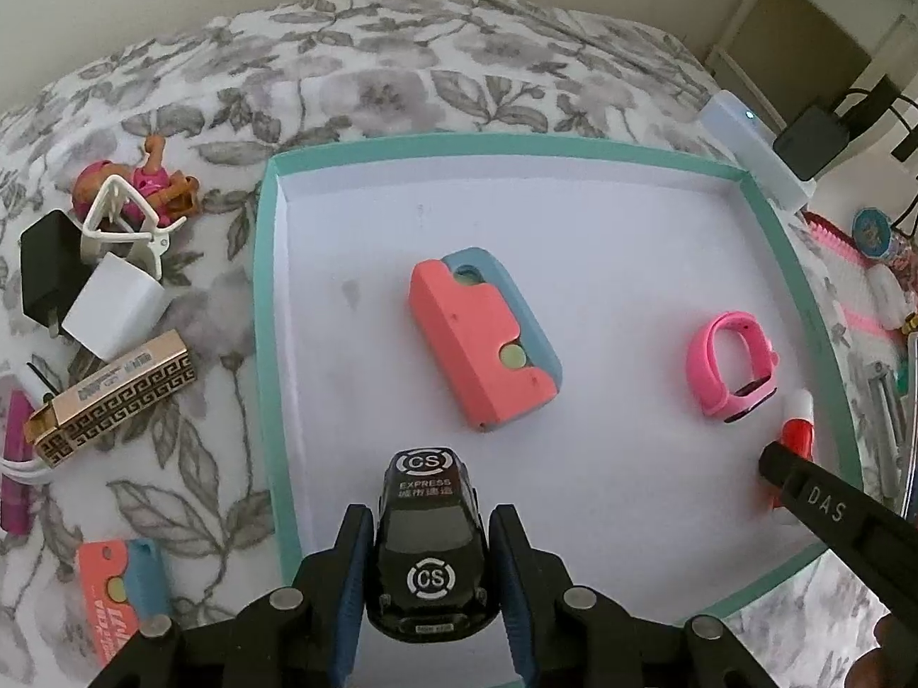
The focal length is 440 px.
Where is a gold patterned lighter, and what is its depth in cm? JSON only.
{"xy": [154, 369], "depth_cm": 14.5}
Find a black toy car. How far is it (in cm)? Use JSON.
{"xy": [430, 589], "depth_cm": 9.6}
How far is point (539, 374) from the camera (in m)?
0.153
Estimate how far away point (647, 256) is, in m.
0.197
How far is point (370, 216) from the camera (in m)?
0.188
